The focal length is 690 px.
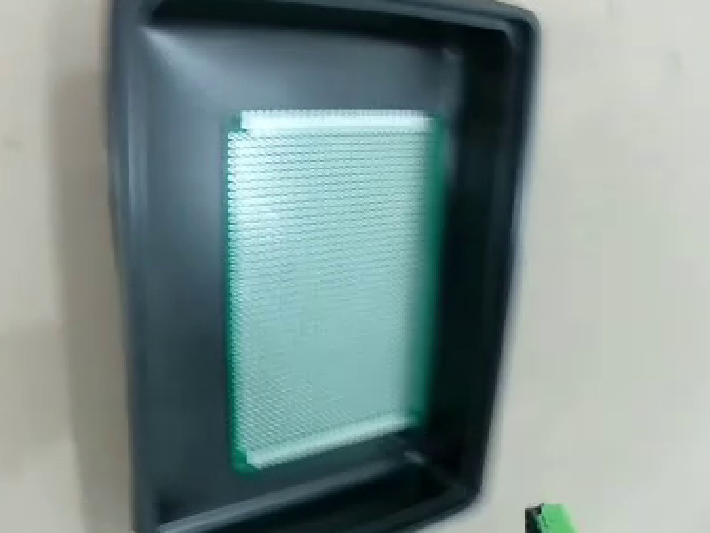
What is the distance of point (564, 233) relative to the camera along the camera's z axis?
29.0 cm

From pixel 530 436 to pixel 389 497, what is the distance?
97mm

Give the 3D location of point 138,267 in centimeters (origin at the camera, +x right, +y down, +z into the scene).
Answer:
(-5.3, 0.0, 16.4)

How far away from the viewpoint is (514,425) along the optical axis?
0.999 feet

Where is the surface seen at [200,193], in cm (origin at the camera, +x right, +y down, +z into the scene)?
(-4.5, -2.2, 19.6)

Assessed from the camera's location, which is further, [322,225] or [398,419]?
[398,419]

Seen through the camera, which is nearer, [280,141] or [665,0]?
[280,141]

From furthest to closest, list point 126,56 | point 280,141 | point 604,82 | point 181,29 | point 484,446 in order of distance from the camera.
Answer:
1. point 604,82
2. point 484,446
3. point 280,141
4. point 181,29
5. point 126,56

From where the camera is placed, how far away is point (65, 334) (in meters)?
0.18

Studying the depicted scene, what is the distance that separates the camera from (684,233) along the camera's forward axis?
0.35 m

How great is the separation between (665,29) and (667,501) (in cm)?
31.7

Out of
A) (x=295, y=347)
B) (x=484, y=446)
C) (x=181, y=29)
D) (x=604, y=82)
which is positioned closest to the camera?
(x=181, y=29)

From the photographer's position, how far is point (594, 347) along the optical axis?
0.33m

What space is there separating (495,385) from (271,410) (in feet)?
0.27

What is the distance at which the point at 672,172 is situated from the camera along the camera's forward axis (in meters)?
0.33

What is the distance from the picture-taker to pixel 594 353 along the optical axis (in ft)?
1.07

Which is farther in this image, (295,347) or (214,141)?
(295,347)

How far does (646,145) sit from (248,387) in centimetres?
22.1

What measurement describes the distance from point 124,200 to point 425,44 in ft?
0.39

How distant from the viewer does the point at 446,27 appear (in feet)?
0.70

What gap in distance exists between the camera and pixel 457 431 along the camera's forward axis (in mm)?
256

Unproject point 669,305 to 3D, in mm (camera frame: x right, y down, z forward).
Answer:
(175, 19, 358)
